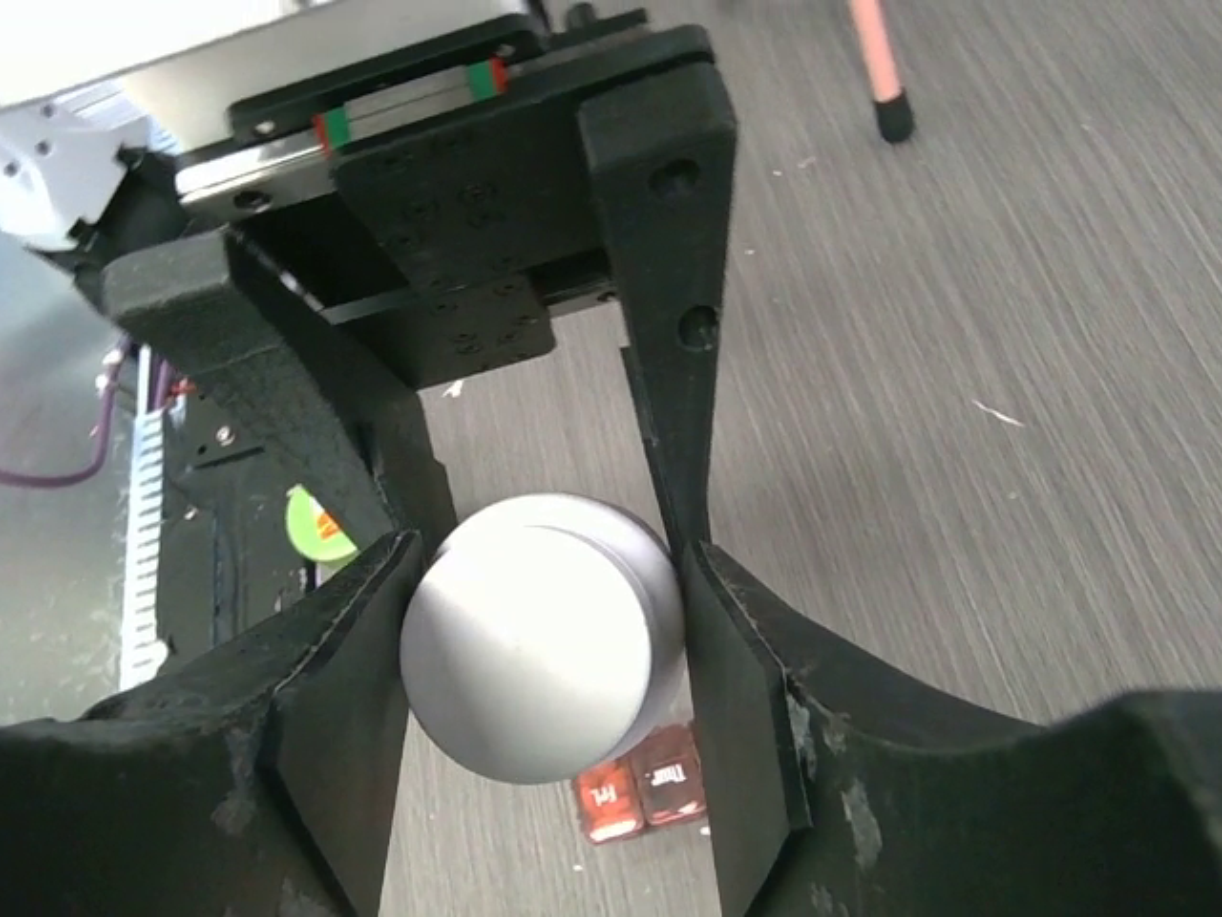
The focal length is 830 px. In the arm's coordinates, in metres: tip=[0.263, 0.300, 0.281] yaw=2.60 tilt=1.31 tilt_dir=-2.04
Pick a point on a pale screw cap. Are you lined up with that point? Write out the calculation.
Pale screw cap: at (545, 631)
Going straight down, the gripper lands at: (549, 554)
Gap right in the picture: about 0.006 m
Gap up in the picture: about -0.019 m
Picture right, in the arm's axes = (cos(yaw), sin(yaw)) = (cos(2.60), sin(2.60)) = (-0.857, 0.516)
Picture up, in the arm's axes = (-sin(yaw), cos(yaw)) = (-0.516, -0.857)
Move = gap right * picture right + gap up * picture up = 0.006 * (-0.857, 0.516) + (-0.019) * (-0.516, -0.857) = (0.005, 0.019) m
New position = tip + move = (0.263, 0.300) + (0.005, 0.019) = (0.268, 0.319) m
Length of the move = sqrt(0.005^2 + 0.019^2) = 0.01965 m
Lined up (within 0.02 m)? 0.01965 < 0.02, so yes
